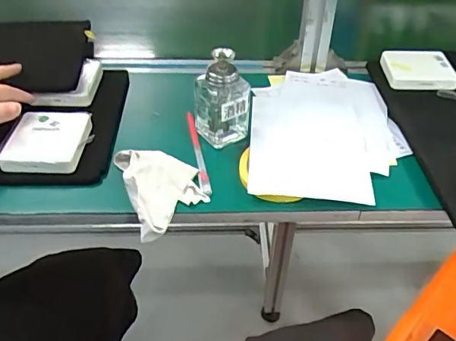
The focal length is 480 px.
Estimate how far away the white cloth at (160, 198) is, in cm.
53.9
